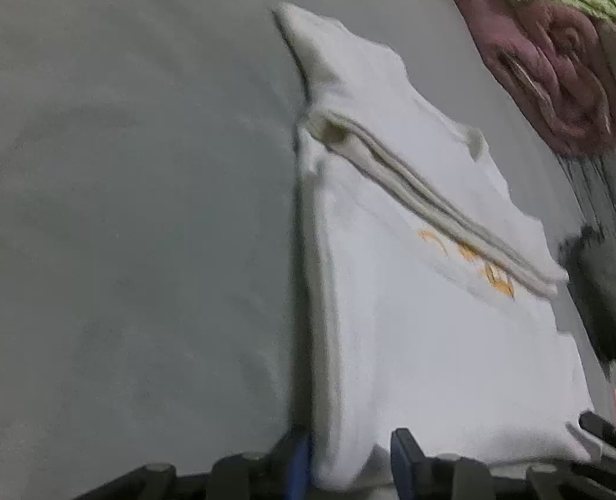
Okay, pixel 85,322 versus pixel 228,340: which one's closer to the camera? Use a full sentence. Of pixel 85,322 and pixel 228,340, the one in front from the camera's view is pixel 85,322.
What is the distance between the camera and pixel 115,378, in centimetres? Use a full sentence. Pixel 115,378 sits 9.5 cm from the camera.
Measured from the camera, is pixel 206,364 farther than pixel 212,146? No.
